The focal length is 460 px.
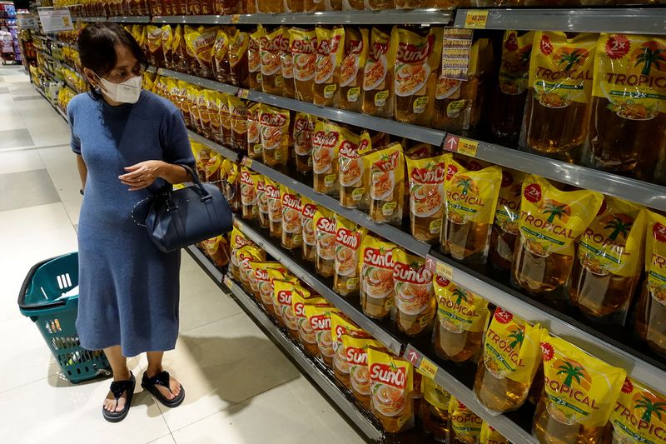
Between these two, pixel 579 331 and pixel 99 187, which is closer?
pixel 579 331

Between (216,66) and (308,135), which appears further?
(216,66)

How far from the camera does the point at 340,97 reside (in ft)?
6.06

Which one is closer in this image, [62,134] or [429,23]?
[429,23]

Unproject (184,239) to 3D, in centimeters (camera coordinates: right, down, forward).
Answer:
(-57, 7, 175)

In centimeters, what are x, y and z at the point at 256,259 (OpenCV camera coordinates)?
(-44, 22, 263)

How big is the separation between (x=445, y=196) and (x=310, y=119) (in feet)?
3.29

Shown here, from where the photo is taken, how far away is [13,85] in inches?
459

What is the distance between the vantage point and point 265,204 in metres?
2.54

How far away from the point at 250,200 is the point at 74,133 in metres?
1.11

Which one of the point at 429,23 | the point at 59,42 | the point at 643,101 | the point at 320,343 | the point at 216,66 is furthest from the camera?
the point at 59,42

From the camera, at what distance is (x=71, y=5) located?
5379 millimetres

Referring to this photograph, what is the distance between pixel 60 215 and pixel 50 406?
8.03ft

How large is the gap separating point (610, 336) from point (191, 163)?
1535 millimetres

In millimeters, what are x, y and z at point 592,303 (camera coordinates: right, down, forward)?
(650, 205, 1142)

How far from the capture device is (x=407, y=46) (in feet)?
4.97

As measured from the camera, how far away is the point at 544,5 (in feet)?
3.58

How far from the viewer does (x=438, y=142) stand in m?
1.38

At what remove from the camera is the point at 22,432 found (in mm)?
1993

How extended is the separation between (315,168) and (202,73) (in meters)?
1.35

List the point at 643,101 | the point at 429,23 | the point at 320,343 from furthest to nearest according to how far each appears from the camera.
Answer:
1. the point at 320,343
2. the point at 429,23
3. the point at 643,101

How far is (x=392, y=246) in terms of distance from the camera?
1735 mm

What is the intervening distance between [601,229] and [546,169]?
0.67 feet
